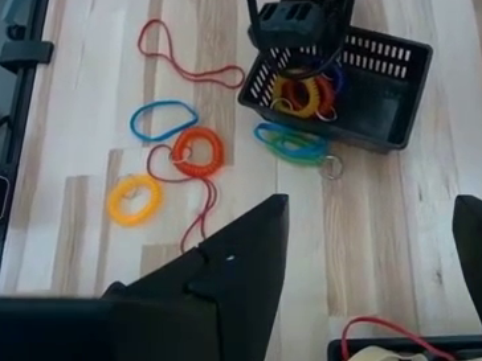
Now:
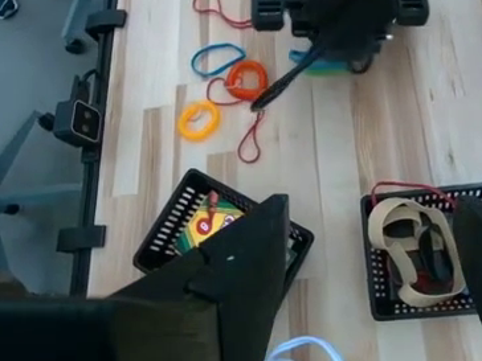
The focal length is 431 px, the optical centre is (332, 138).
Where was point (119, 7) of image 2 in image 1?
[45, 37]
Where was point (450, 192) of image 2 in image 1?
[436, 345]
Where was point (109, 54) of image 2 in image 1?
[27, 99]
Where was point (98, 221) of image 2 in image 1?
out of view
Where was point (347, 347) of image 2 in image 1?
out of view
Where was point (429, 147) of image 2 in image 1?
[414, 260]
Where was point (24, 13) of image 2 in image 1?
out of view
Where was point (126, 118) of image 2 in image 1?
[43, 186]
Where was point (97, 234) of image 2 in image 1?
out of view
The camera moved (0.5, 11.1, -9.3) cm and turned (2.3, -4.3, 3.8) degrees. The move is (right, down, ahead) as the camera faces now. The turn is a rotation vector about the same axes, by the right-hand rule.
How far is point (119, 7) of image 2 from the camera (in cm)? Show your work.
In image 1: (45, 37)
Lens distortion: small
Corrected for the turn = (45, 37) rotated by (-2.3, 4.3, -3.8) degrees = (86, 76)
Shift in y = 76 - 7 = 69 px
Pixels from centre = 76 - 138 = -62 px
Depth = (focal length · move down - pixels from centre · move ahead) / shift = (431 · 11.1 - (-62) · (-9.3)) / 69 = (4784.1 - 576.6) / 69 = 4207.5 / 69 = 61.0 cm
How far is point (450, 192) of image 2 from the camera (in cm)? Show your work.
In image 1: (436, 345)
Lens distortion: small
Corrected for the turn = (436, 345) rotated by (-2.3, 4.3, -3.8) degrees = (488, 363)
Shift in y = 363 - 192 = 171 px
Pixels from centre = 363 - 138 = 225 px
Depth = (focal length · move down - pixels from centre · move ahead) / shift = (431 · 11.1 - 225 · (-9.3)) / 171 = (4784.1 - (-2092.5)) / 171 = 6876.6 / 171 = 40.2 cm
